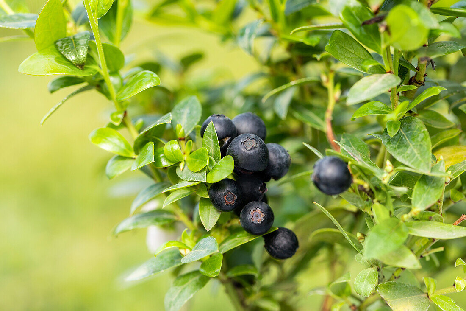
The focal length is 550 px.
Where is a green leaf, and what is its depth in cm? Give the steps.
Location: (55, 65)
Edge pixels: (22, 62), (98, 68)
Apparent size = sqrt((98 - 22)^2 + (68 - 62)^2) = 76 px
True size ≈ 2.3 cm
Distance = focal length * true size / apparent size = 550 * 2.3 / 76 = 16.6 cm
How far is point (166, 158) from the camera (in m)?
0.17
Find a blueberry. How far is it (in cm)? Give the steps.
Location: (248, 152)
Edge pixels: (232, 140), (266, 166)
Apparent size = sqrt((266 - 232)^2 + (166 - 140)^2) = 43 px
True size ≈ 1.3 cm
Distance = focal length * true size / apparent size = 550 * 1.3 / 43 = 16.6 cm
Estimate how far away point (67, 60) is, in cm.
17.6
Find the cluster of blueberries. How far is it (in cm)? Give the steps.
Location: (261, 172)
Edge pixels: (210, 116), (297, 248)
Apparent size = sqrt((297 - 210)^2 + (248 - 116)^2) = 158 px
True size ≈ 4.8 cm
Distance = focal length * true size / apparent size = 550 * 4.8 / 158 = 16.7 cm
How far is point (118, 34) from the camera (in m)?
0.21
